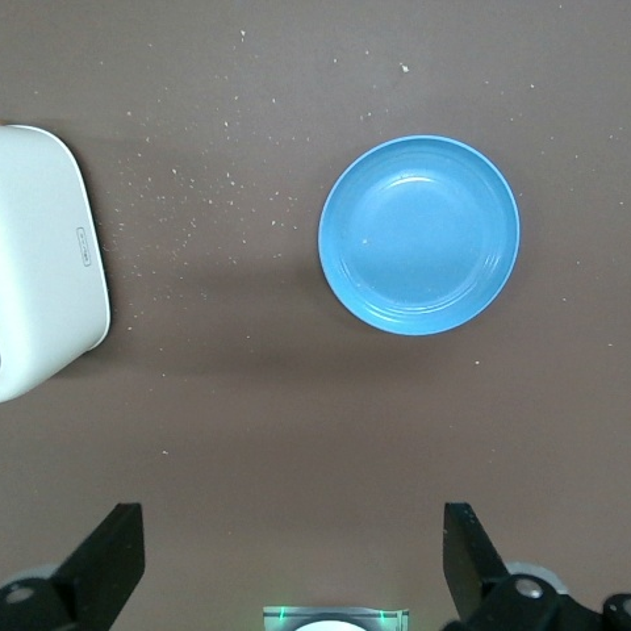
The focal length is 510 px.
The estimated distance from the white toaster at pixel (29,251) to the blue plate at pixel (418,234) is 351 millimetres.
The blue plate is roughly 198 millimetres across.
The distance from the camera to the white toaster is 405 millimetres.
